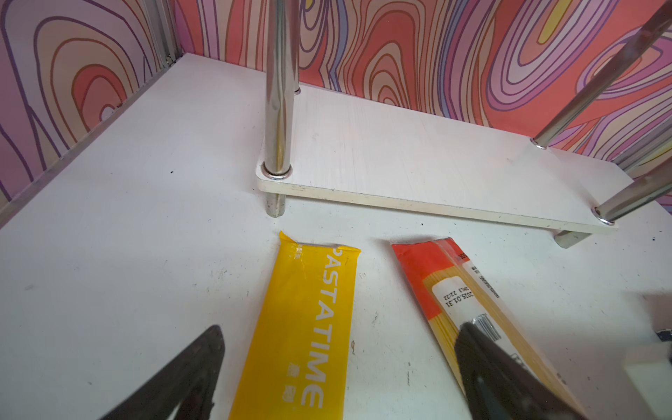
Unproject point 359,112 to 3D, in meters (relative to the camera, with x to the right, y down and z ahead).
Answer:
(0.032, -0.130, 0.352)

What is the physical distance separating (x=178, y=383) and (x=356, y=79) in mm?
577

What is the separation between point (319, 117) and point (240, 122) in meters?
0.144

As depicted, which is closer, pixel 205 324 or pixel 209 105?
pixel 205 324

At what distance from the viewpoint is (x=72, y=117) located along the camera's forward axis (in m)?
0.325

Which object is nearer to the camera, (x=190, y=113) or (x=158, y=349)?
(x=158, y=349)

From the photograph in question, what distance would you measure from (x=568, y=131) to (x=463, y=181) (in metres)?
0.570

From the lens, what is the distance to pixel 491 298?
22.5 centimetres

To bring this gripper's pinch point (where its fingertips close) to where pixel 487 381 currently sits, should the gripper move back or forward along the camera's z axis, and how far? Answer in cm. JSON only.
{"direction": "back", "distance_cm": 2.2}

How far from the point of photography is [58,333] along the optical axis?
0.179m

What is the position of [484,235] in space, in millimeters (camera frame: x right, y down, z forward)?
(219, 41, 354)

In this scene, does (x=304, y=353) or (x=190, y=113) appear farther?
(x=190, y=113)

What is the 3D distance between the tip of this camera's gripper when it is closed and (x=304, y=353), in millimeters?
114

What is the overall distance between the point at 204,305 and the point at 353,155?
8.41 inches

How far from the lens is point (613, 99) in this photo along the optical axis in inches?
22.40

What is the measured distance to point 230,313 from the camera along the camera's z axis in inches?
8.47

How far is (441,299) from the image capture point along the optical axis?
0.230 metres

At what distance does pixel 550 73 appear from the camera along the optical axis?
536 millimetres

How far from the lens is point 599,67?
1.729ft

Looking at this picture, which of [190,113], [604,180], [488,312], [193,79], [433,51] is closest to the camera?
[488,312]

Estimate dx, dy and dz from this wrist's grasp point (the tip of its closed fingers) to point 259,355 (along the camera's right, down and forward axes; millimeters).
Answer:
(-62, 60, 92)

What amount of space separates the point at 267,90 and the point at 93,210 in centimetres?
22.3

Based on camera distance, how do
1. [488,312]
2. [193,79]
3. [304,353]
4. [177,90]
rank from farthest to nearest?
[193,79]
[177,90]
[488,312]
[304,353]

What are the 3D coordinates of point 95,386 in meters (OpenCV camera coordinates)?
(-0.173, 0.120, 0.167)

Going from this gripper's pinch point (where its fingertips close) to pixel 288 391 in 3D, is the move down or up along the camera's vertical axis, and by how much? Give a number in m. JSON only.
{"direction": "down", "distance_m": 0.076}

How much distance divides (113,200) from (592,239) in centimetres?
71.0

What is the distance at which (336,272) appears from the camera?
9.03 inches
